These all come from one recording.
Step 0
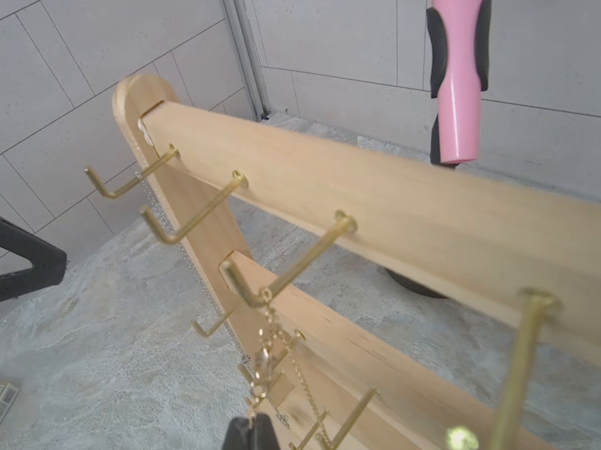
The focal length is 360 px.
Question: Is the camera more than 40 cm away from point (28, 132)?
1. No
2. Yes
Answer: 2.

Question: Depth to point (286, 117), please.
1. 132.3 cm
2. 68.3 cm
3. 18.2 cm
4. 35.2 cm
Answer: 2.

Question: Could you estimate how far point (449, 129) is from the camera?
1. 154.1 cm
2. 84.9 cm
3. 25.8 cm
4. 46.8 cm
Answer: 3.

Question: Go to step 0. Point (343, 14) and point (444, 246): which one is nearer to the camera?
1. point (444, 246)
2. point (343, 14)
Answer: 1.

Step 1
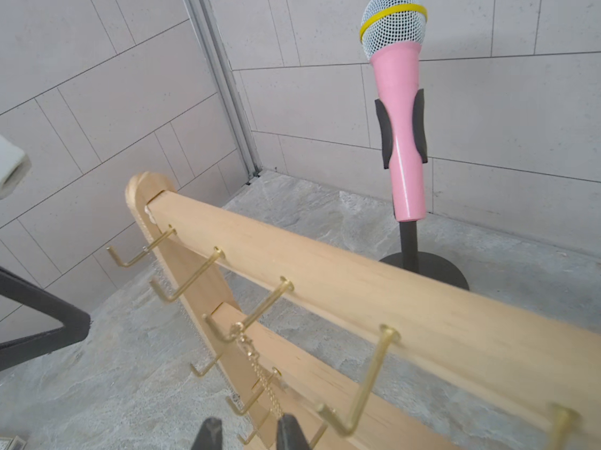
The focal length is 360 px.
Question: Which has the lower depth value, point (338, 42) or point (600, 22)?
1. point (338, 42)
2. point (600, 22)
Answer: 2.

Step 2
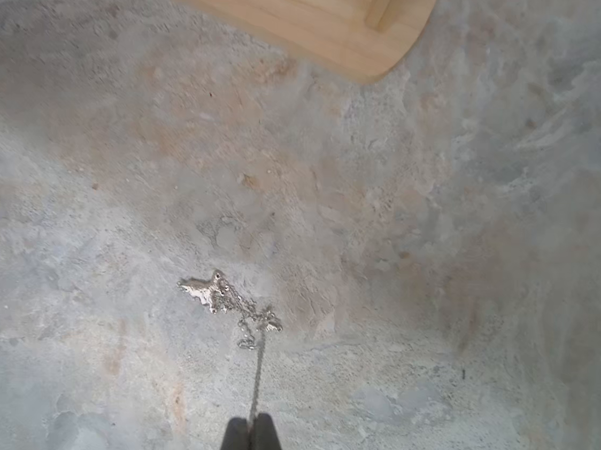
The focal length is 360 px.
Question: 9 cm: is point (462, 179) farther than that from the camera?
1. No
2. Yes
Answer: 2.

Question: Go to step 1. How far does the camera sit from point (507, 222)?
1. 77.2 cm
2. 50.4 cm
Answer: 2.

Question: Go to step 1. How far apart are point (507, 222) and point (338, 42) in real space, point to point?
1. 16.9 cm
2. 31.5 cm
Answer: 2.

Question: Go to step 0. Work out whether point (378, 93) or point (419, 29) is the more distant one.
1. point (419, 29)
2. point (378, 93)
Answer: 2.

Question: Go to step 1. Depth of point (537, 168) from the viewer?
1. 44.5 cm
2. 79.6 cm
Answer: 1.

